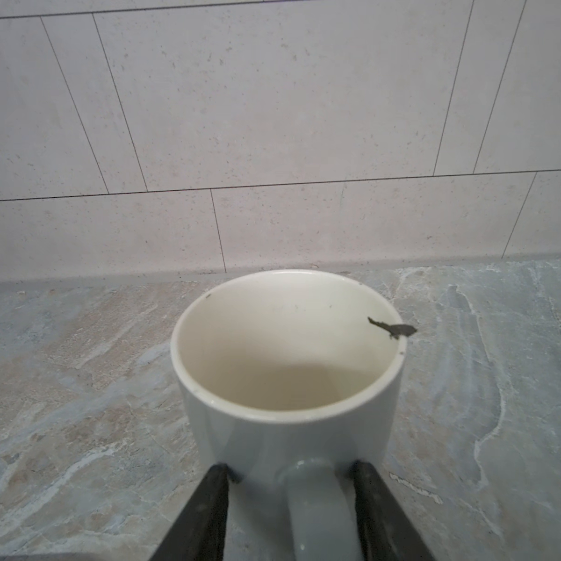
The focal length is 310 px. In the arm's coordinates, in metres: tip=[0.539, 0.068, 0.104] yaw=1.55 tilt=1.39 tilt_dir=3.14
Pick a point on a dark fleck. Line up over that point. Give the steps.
Dark fleck: pixel (391, 330)
Where the gripper would land: (285, 483)
Offset right in the image ≈ 0.038 m
Offset up in the image ≈ 0.038 m
Image right, in the arm's axes = (cos(yaw), sin(yaw)) = (cos(1.55), sin(1.55)) = (0.021, 1.000)
Image up, in the arm's axes = (-sin(yaw), cos(yaw)) = (-1.000, 0.021)
Move = offset right · image right + offset up · image up = 0.038 · (0.021, 1.000) + 0.038 · (-1.000, 0.021) = (-0.037, 0.039) m
Goal = tip + move = (0.539, 0.068) + (-0.037, 0.039) = (0.502, 0.107) m
Length of the move = √((-0.037)² + 0.039²) = 0.054 m
Lined up before moving (within 0.02 m)? 0.054 ≥ 0.02, so no
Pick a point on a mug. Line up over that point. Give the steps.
Mug: pixel (284, 417)
Where the gripper would land: (285, 483)
Offset right in the image ≈ 0.001 m
Offset up in the image ≈ 0.002 m
Image right, in the arm's axes = (cos(yaw), sin(yaw)) = (cos(1.55), sin(1.55)) = (0.021, 1.000)
Image up, in the arm's axes = (-sin(yaw), cos(yaw)) = (-1.000, 0.021)
Move = offset right · image right + offset up · image up = 0.001 · (0.021, 1.000) + 0.002 · (-1.000, 0.021) = (-0.002, 0.001) m
Goal = tip + move = (0.539, 0.068) + (-0.002, 0.001) = (0.537, 0.069) m
Length of the move = √((-0.002)² + 0.001²) = 0.002 m
Lined up before moving (within 0.02 m)? 0.002 < 0.02, so yes
